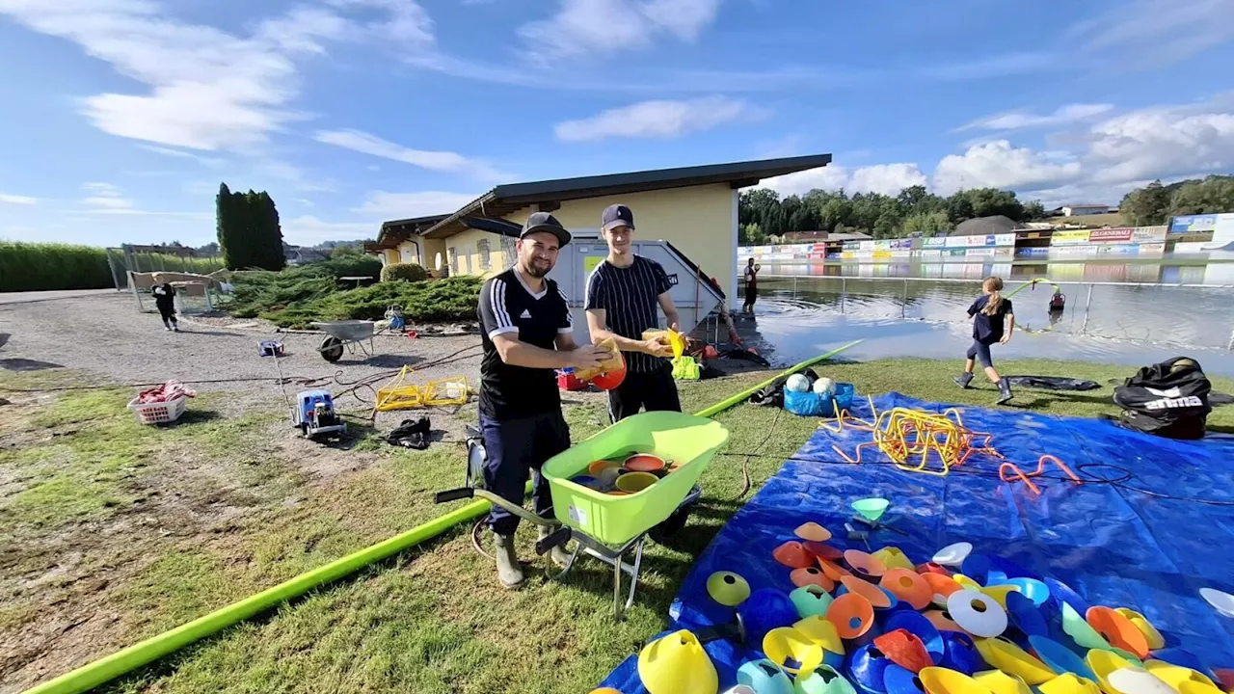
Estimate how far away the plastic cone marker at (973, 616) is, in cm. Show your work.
Edges: (952, 593), (1002, 633)
Real size parallel to the image plane ≈ 27.3 cm
Apparent size = √((1002 − 952)² + (633 − 593)²) = 64 px
Focal length ≈ 490 px
Depth = focal length × real size / apparent size = 490 × 27.3 / 64 = 209.0 cm
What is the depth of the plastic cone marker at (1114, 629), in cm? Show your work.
Edges: (1089, 607), (1148, 655)
Real size parallel to the image plane ≈ 32.4 cm
Apparent size = √((1148 − 1089)² + (655 − 607)²) = 76 px
Depth = focal length × real size / apparent size = 490 × 32.4 / 76 = 208.9 cm
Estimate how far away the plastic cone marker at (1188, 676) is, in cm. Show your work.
Edges: (1149, 671), (1221, 690)
Real size parallel to the image plane ≈ 27.4 cm
Apparent size = √((1221 − 1149)² + (690 − 671)²) = 74 px
Depth = focal length × real size / apparent size = 490 × 27.4 / 74 = 181.4 cm
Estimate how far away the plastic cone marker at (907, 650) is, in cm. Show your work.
Edges: (882, 634), (931, 667)
Real size parallel to the image plane ≈ 23.0 cm
Apparent size = √((931 − 882)² + (667 − 634)²) = 59 px
Depth = focal length × real size / apparent size = 490 × 23.0 / 59 = 191.0 cm
